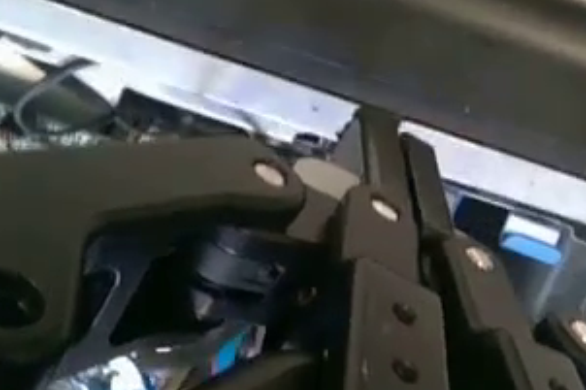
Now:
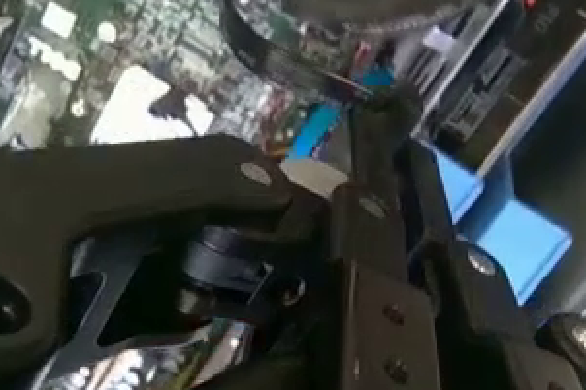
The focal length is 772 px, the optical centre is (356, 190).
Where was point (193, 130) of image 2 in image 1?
hidden
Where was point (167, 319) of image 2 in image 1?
on the gripper
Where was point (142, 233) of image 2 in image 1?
on the gripper
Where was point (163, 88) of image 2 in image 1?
hidden
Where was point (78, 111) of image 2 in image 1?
hidden
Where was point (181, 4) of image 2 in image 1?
hidden
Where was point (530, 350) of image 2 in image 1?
on the gripper
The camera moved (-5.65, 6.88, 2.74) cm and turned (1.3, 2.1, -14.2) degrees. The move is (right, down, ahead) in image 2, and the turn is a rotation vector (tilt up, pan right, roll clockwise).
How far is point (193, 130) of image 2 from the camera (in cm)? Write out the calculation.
Match in image 1: hidden, so can't triangulate
Depth by eye: about 35.5 cm
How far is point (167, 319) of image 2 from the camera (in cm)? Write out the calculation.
Match in image 1: it moves with the camera, so can't triangulate
Depth by eye: about 10.7 cm
